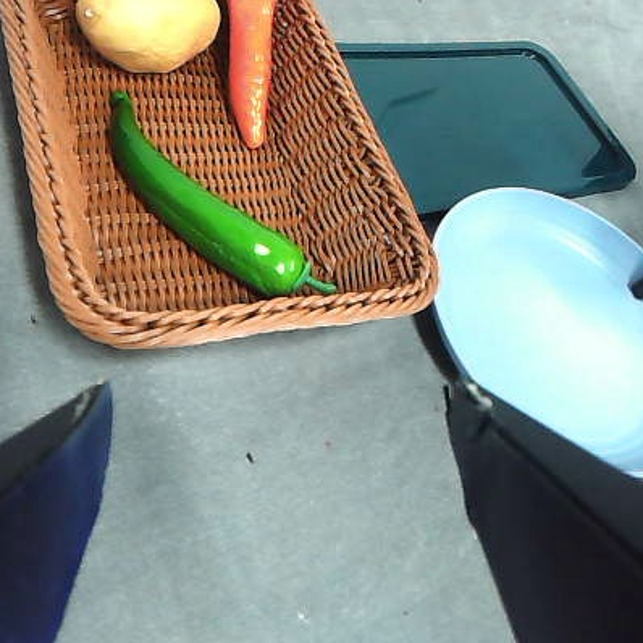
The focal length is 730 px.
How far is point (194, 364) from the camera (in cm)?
36.5
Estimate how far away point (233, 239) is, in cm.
36.7
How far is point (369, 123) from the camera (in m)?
0.419
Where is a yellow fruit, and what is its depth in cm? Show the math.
Location: (147, 12)
Endpoints: (76, 16), (220, 16)
Size in the image = 220 - 76 = 144 px
Real size: about 8.3 cm
Distance from the camera = focal length * real size / size in the image = 730 * 8.3 / 144 = 42.1 cm
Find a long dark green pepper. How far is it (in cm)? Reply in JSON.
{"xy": [207, 215], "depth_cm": 37.2}
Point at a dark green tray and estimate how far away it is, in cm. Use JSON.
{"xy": [480, 118], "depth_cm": 56.1}
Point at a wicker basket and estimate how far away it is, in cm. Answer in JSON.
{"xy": [62, 215], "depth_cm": 32.8}
